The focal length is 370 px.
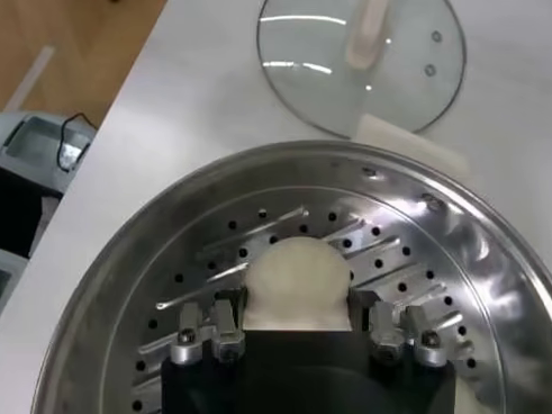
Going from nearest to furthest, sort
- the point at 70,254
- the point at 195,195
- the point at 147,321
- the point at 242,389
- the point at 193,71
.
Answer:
the point at 242,389 < the point at 195,195 < the point at 147,321 < the point at 70,254 < the point at 193,71

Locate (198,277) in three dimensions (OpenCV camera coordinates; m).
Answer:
(-0.056, 0.051, 0.270)

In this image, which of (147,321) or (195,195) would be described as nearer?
(195,195)

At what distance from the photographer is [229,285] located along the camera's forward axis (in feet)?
0.884

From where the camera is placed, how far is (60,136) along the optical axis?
1038 millimetres

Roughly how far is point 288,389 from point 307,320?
0.104 metres

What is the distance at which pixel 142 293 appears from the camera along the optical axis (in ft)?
0.847

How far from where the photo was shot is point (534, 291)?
21.6 cm

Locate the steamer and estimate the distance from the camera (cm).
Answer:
(455, 281), 27.3 cm

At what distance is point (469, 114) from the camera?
485mm

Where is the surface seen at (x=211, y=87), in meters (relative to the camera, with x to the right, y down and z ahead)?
(-0.081, -0.151, 0.472)

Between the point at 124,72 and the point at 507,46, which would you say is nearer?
the point at 507,46

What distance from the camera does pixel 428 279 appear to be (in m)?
0.276

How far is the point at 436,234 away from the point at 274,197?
12.3 centimetres

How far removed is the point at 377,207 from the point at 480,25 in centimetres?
41.0

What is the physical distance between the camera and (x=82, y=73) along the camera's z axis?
1.321m

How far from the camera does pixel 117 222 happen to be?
1.387 feet

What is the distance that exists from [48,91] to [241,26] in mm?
1106

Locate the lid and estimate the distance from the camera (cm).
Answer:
(359,56), 45.3 cm
